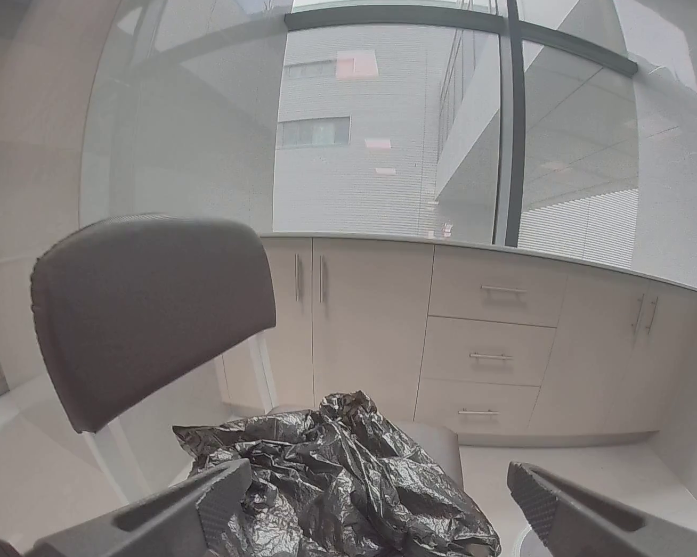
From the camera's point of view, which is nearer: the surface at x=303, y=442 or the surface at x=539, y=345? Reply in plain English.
The closer one is the surface at x=303, y=442.
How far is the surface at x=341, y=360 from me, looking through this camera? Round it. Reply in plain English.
Its depth is about 91 cm.
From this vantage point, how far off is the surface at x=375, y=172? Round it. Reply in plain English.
Estimated at 130 cm.
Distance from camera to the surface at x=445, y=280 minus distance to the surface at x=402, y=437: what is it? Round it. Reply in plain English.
Roughly 45 cm.
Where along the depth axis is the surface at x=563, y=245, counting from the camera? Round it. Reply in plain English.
I'd say 111 cm.
